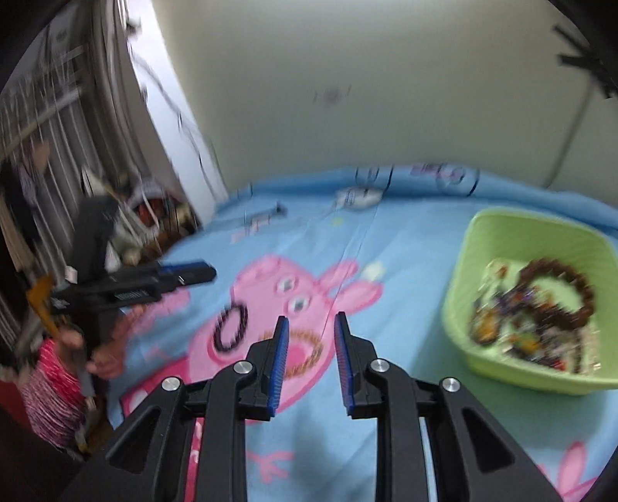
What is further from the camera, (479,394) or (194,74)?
(194,74)

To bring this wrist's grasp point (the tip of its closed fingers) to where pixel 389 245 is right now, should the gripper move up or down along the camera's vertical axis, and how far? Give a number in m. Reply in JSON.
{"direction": "up", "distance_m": 0.059}

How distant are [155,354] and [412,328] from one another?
323 millimetres

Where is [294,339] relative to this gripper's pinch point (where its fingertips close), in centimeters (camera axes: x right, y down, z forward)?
(-1.7, 3.7, 9.1)

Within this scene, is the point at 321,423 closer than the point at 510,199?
Yes

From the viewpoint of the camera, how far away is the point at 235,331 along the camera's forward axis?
25.6 centimetres

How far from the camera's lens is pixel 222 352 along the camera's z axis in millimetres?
235

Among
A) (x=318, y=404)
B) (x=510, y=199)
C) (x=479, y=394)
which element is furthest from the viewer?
(x=510, y=199)

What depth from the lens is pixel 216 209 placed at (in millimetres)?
747

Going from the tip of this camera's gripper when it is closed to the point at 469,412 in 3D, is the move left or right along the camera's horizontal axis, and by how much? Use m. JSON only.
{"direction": "right", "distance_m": 0.049}

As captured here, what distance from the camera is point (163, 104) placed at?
0.57 meters

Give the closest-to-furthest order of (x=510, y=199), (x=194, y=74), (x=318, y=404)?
(x=318, y=404)
(x=510, y=199)
(x=194, y=74)

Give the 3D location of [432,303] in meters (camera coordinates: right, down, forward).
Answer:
(0.111, 0.037, 0.196)

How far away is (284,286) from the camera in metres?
0.29

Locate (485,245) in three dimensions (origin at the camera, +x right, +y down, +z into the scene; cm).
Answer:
(17.7, -1.9, 19.4)

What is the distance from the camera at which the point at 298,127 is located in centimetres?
46.1

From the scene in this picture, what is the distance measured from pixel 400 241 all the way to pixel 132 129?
3.836 feet

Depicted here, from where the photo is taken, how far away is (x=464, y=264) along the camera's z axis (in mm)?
154

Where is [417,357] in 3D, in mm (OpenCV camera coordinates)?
(82, 73, 160)

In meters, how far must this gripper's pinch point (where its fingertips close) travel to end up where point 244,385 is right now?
0.07

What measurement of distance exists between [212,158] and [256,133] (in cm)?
29.3

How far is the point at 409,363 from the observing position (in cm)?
15.9

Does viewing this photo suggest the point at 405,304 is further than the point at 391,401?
Yes

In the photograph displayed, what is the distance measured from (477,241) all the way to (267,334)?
230 mm

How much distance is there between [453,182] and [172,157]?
2.678 ft

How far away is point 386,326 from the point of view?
0.643 ft

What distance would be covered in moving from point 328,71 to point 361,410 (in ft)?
1.56
